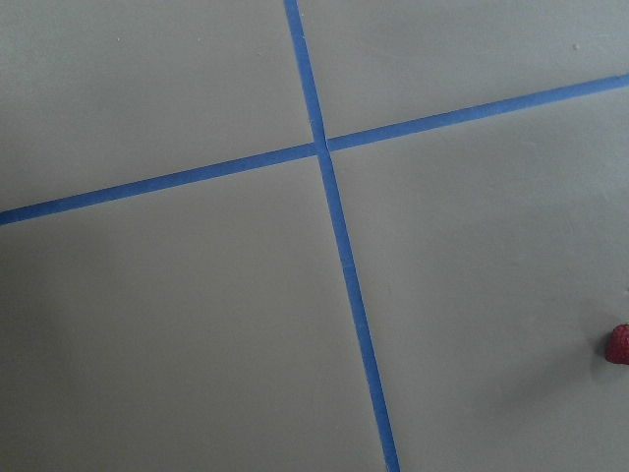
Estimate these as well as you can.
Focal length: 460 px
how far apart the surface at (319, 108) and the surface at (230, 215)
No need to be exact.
4 inches
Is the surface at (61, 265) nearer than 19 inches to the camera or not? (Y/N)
Y
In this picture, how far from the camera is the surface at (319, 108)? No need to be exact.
14 inches
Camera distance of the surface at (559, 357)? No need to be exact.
14 inches
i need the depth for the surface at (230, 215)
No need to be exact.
14 inches
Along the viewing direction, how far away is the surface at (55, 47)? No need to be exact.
14 inches
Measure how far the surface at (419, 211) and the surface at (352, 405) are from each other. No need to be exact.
6 inches
